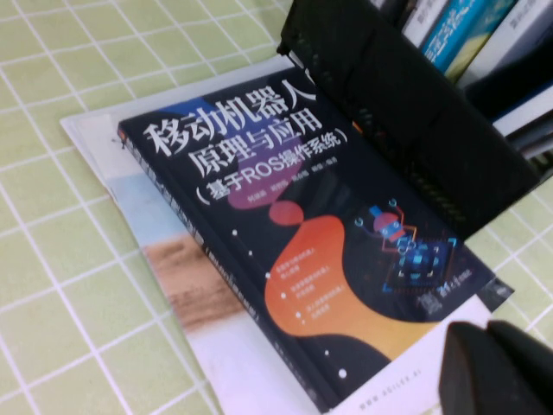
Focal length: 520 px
camera to the book near (319, 234) distance pls
Give it in millimeters. Answer in a sentence.
=> In this image, the depth of the book near (319, 234) is roughly 361 mm.
Please tell me the depth of point (13, 55) as seen from the camera. Give it in millimeters. Answer in a sentence.
=> From where the picture was taken, point (13, 55) is about 411 mm away.
Give me the range from the camera to point (202, 280). Give it in millimeters. Answer in a sentence.
=> Seen from the camera, point (202, 280) lies at a depth of 342 mm.
I want to know how far point (49, 175) is from the camera. Give it in millimeters. Answer in a sentence.
=> By my estimate, point (49, 175) is 362 mm from the camera.
How far is the book near (319, 234) located from point (13, 55)? Give it in millimeters. Answer in a sentence.
=> The estimated distance from point (13, 55) to the book near (319, 234) is 276 mm.
How far does point (201, 245) lie from the point of view of this shot? Give it in millimeters. Answer in a sentence.
=> The camera's distance to point (201, 245) comes out to 347 mm.
From the camera, how far is point (18, 140)? Give it in millimeters. Answer in a sentence.
=> Relative to the camera, point (18, 140) sits at a depth of 371 mm.
Work out how far point (43, 133) is from the camera's viewpoint. Give it in millimeters. Answer in a sentence.
=> Measured from the camera, point (43, 133) is 380 mm away.
